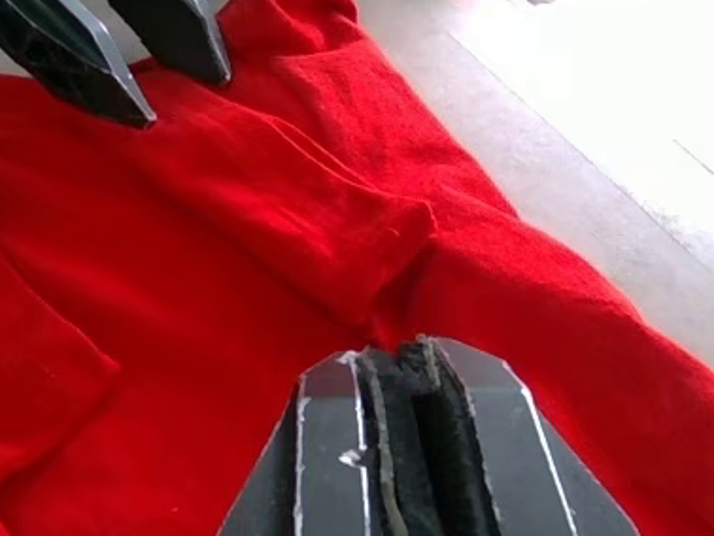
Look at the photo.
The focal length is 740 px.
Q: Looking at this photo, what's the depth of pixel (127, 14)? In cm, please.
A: 25.9 cm.
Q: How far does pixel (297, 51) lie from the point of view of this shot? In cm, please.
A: 26.0 cm.
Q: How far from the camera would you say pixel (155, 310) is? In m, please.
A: 0.195 m.
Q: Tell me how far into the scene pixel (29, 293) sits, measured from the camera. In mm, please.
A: 190 mm.
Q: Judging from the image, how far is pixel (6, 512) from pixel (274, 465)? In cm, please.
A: 12.2 cm.
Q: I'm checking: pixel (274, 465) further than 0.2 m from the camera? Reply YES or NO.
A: NO.
